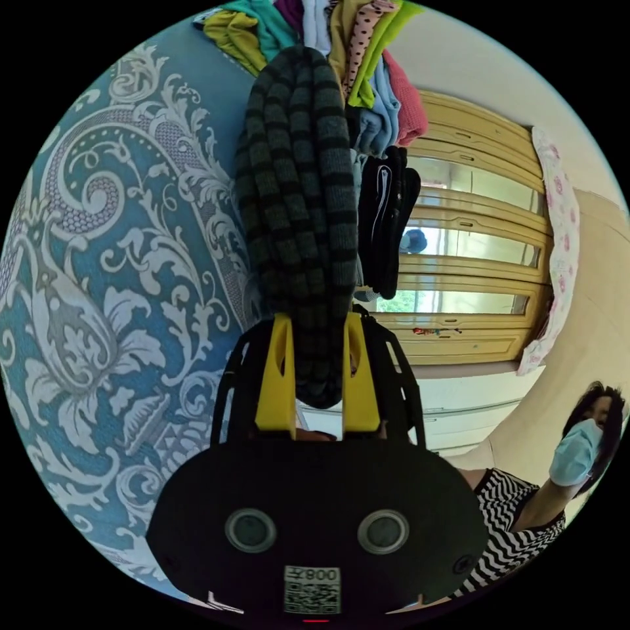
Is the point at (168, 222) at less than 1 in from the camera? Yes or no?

no

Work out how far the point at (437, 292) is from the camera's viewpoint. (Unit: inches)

That's 36.1 in.

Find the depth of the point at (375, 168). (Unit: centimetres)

That's 30.6 cm.

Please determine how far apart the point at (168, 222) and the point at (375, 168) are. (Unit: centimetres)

The distance is about 41.6 cm.

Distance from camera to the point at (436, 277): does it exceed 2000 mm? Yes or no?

no

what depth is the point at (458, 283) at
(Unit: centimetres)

The camera is 82.1 cm from the point at (458, 283).

